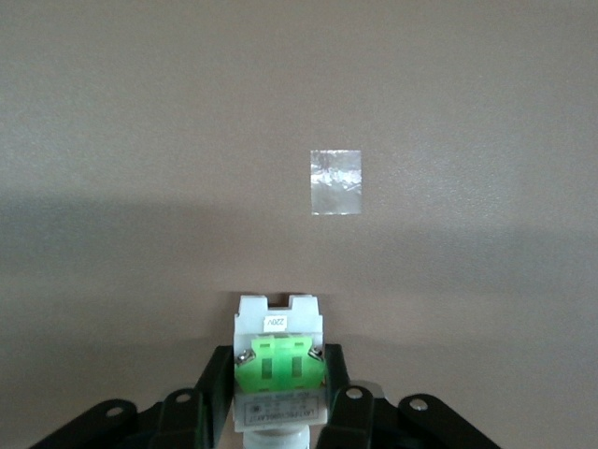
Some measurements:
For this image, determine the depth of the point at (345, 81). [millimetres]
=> 163 mm from the camera.
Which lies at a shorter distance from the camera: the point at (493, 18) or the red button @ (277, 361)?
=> The red button @ (277, 361) is closest.
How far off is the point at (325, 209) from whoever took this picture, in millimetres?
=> Roughly 166 mm from the viewpoint.
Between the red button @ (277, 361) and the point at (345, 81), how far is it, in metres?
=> Just about 0.124 m.
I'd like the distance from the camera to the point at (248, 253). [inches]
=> Depth: 6.4 in.
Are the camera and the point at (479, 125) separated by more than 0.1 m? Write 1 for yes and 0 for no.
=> 1
